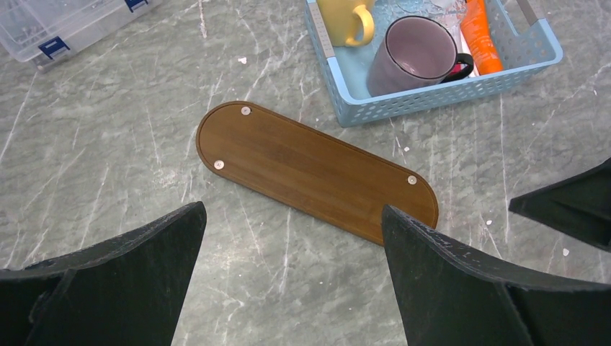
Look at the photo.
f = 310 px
Next: point (305,24) or point (132,300), which is closer to the camera?
Answer:
Point (132,300)
Say whether point (393,151) is located less than 100 cm from the camera that shot this.
Answer:
Yes
If I'm looking through this camera, how far away is point (242,189)? [centimeters]
Answer:
About 38.8 cm
